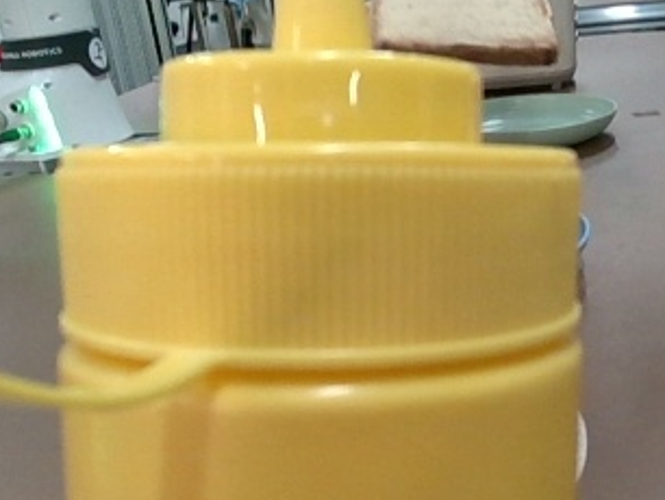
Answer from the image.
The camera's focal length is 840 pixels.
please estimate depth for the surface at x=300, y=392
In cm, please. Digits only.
7.0

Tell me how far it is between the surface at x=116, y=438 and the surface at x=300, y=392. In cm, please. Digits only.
1.8

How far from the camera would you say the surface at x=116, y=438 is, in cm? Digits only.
7.5

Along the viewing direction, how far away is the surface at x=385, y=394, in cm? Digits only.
7.0

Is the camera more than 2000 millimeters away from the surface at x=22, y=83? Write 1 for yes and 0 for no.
0

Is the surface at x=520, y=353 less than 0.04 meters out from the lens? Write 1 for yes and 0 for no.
0

